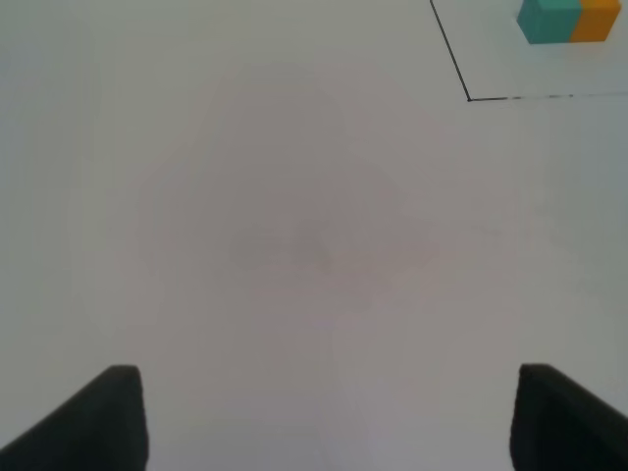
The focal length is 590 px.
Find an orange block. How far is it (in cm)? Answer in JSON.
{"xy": [599, 15], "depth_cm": 53.9}
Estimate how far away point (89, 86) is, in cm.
49.6
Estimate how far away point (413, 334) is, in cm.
37.3
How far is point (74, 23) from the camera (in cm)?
54.5
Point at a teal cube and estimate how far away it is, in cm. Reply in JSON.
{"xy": [548, 22], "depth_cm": 54.1}
